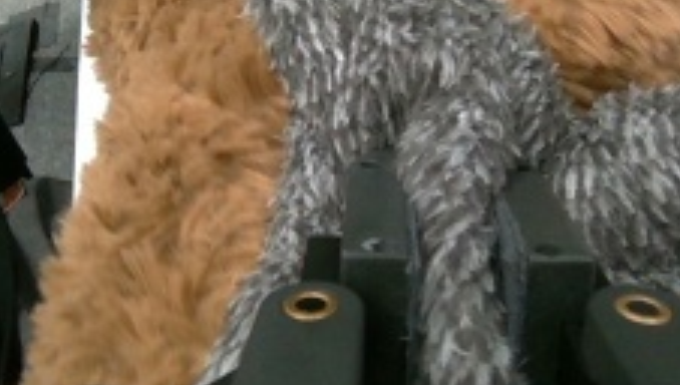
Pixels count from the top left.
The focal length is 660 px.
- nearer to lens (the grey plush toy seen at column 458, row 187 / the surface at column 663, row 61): the grey plush toy seen at column 458, row 187
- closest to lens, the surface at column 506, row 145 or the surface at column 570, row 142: the surface at column 506, row 145
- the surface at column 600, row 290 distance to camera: 73 mm
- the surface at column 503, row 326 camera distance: 81 mm
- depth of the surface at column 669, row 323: 66 mm
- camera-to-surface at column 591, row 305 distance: 70 mm
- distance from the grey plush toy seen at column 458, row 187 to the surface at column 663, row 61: 96 mm
